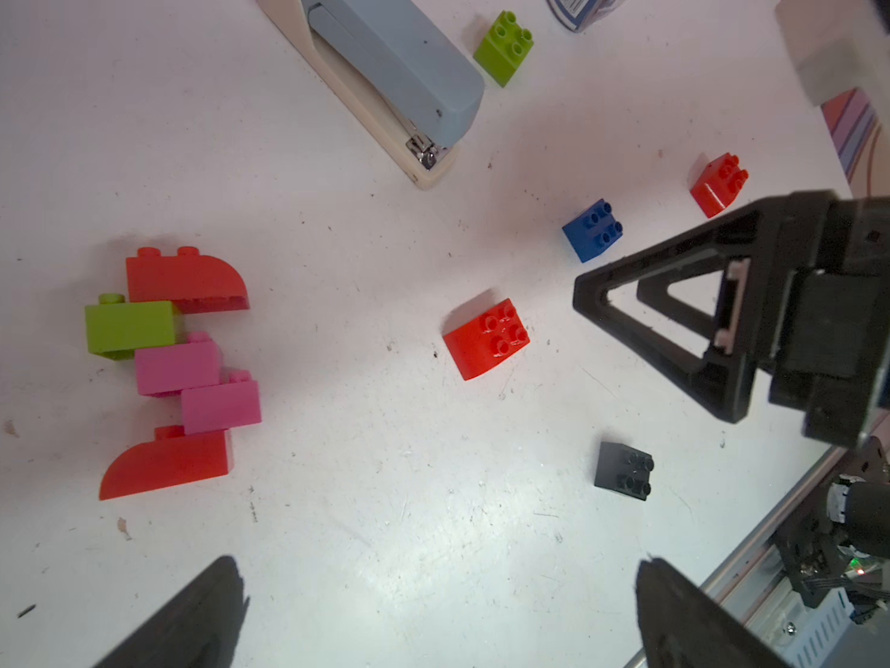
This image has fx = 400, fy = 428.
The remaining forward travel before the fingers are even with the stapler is 196 mm.
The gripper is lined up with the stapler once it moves 31 mm to the left and 127 mm up.
